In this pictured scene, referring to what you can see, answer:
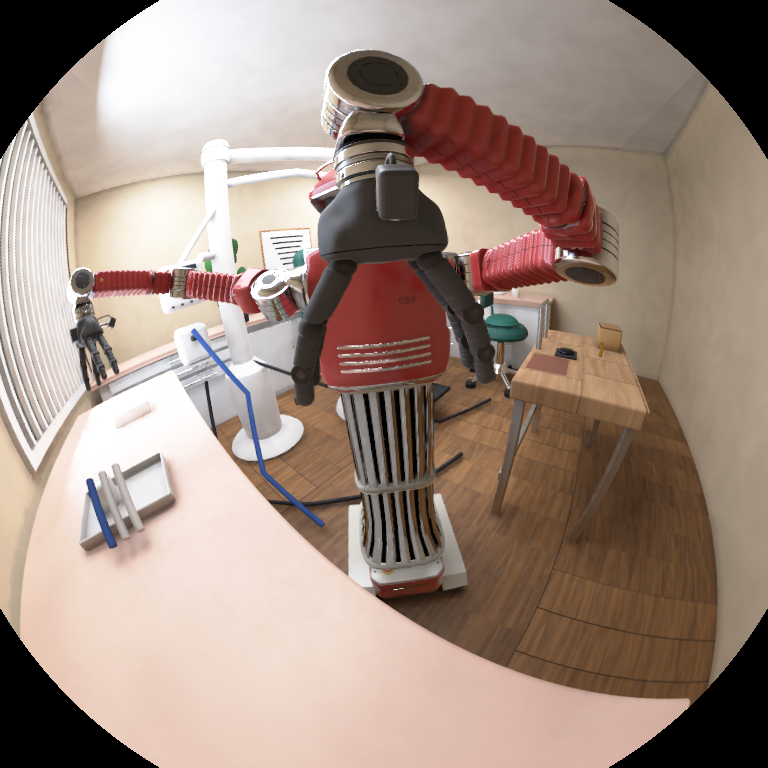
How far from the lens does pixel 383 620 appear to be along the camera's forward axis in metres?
0.242

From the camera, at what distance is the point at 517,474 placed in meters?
1.482

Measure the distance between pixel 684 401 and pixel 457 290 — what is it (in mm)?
3127

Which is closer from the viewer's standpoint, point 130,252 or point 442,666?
point 442,666

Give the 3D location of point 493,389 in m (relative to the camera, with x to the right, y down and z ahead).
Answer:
(1.101, 0.055, 2.543)

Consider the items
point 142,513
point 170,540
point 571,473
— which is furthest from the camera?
point 571,473

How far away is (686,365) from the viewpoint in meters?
1.432

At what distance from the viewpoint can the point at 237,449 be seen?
1.880 meters

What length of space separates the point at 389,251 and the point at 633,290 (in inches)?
148.71

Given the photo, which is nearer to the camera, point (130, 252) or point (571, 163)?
point (130, 252)

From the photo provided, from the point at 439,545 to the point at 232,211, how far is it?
3931 millimetres

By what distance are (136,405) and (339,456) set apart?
1.360 metres

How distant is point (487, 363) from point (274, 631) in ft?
1.321

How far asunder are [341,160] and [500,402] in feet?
8.034

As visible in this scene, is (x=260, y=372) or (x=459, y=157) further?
(x=260, y=372)

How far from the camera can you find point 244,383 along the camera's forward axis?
1.716 meters

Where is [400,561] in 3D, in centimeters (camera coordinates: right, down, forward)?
(6.2, 66.5, 85.2)

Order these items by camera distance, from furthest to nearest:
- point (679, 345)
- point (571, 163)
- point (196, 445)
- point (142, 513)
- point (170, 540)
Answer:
point (571, 163) → point (679, 345) → point (196, 445) → point (142, 513) → point (170, 540)

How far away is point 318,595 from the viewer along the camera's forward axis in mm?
277

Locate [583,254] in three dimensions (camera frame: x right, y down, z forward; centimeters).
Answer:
(24.1, -15.7, 23.4)

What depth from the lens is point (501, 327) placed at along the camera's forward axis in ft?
7.654

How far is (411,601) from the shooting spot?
87.4 cm

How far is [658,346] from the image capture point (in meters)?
2.088
